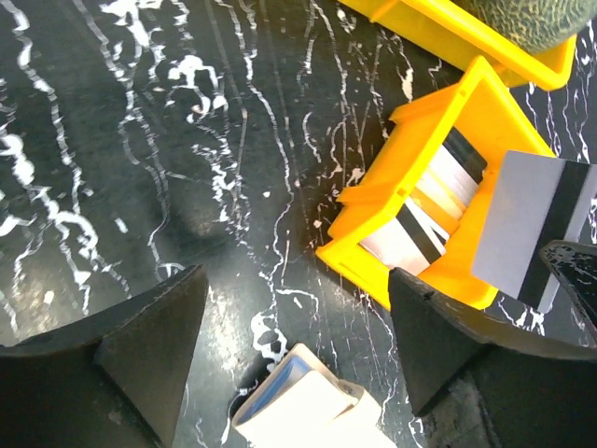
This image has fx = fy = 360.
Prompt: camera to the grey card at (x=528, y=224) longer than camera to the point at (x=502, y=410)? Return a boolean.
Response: True

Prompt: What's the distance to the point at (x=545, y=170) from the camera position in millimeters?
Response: The photo places the point at (x=545, y=170) at a depth of 199mm.

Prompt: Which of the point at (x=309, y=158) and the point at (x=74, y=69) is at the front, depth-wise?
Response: Measured from the camera, the closer of the point at (x=309, y=158) and the point at (x=74, y=69) is the point at (x=74, y=69).

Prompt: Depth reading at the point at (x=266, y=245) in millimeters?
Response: The z-distance from the camera to the point at (x=266, y=245) is 277mm.

